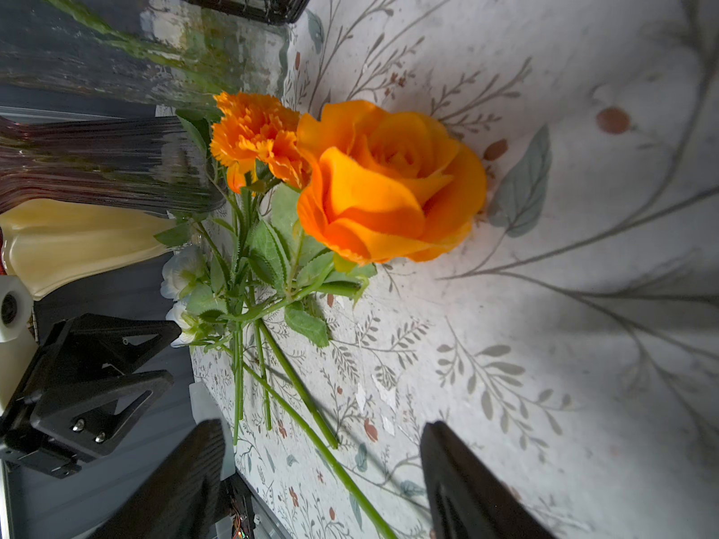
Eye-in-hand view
1. I need to know if the surface at column 8, row 350 is closer than 40 cm to the camera.
yes
2. The surface at column 333, row 179 or the surface at column 155, row 398, which one's closer? Tell me briefly.
The surface at column 333, row 179 is closer.
3. So how far is the surface at column 553, row 96 from the surface at column 647, row 218? Measure in centimeters. Tell me briefly.
About 4.2 cm.
4. What's the camera depth reading for the surface at column 647, row 218? Measure in centimeters. Answer in a sentence.
The camera is 8.9 cm from the surface at column 647, row 218.
5. what depth is the surface at column 553, row 96 at
Measure in centimeters. Tell me briefly.
Roughly 10.0 cm.
6. Camera-to-surface at column 612, row 157 range? Measure in centimeters. Tell me briefly.
Maybe 9.2 cm.
7. Based on this photo, what's the distance between the surface at column 155, row 398 and the surface at column 8, row 350? Measure in centimeters. Tell me briefly.
Somewhere around 9.6 cm.
8. What distance is the surface at column 136, row 520 from the camera at? Measure in centimeters. Tell me briefly.
Around 5.9 cm.
